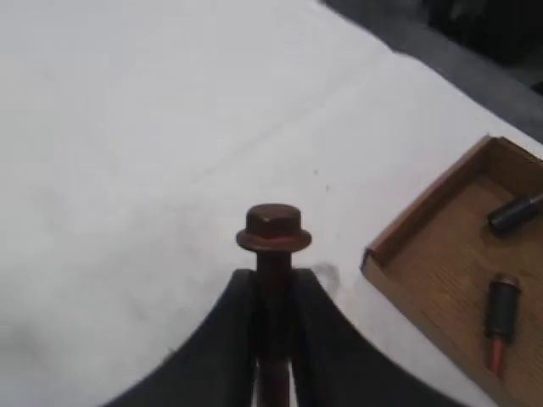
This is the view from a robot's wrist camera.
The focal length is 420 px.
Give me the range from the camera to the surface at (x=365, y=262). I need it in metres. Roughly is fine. It's roughly 0.31 m from the lens.
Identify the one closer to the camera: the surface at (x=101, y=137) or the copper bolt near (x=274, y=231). I'd say the copper bolt near (x=274, y=231).
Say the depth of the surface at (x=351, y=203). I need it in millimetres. Roughly 360 mm.
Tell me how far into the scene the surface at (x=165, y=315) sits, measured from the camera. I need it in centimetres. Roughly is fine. Maybe 31 cm.
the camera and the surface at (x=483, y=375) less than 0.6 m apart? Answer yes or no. yes
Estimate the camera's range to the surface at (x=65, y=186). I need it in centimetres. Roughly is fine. Approximately 37 cm.
